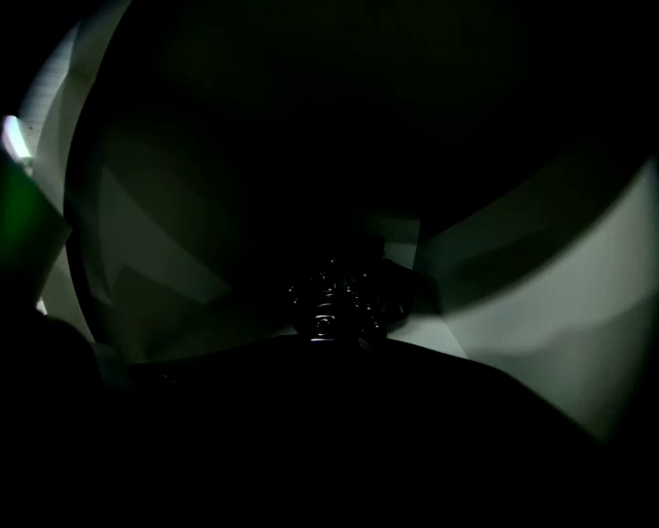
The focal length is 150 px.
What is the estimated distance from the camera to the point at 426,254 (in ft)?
0.88

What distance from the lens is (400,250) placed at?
1.124 ft

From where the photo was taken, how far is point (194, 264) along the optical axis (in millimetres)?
143

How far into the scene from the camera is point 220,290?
0.19 metres

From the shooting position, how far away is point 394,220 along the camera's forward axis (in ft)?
1.08

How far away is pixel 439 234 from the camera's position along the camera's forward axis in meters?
0.22

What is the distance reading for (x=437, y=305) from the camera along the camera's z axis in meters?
0.20

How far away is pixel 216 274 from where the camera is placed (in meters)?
0.18

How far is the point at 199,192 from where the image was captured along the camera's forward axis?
134 millimetres

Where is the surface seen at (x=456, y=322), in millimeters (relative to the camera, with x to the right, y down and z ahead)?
(146, 71, 145)
